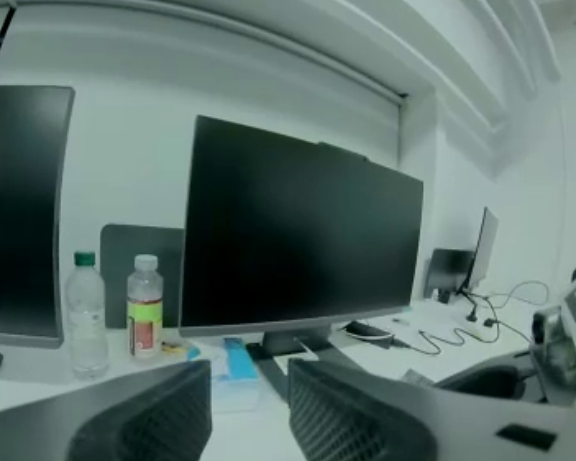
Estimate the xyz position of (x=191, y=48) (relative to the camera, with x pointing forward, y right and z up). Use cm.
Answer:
(70.4, -30.8, 63.4)

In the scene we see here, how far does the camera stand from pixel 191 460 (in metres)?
0.077

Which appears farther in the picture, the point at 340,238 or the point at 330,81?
the point at 330,81

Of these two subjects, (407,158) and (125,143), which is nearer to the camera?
(125,143)

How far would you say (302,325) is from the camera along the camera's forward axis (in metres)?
0.420

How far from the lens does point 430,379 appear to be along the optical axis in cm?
44.0

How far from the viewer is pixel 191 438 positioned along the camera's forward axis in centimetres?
7.9

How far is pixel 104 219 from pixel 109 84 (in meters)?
0.430

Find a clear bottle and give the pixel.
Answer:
[89, 314]

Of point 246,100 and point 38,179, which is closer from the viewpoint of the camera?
point 38,179

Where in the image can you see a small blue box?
[237,376]

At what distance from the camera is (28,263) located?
18.6 centimetres

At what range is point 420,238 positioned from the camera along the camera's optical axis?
1.152 metres

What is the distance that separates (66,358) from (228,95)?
882mm

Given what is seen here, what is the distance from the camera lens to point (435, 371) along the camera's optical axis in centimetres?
50.9

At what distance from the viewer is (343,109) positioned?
1056mm

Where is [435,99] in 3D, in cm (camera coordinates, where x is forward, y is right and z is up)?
(110.2, 74.7, 64.7)

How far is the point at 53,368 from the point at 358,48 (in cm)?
138.1

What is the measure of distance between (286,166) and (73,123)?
0.687m
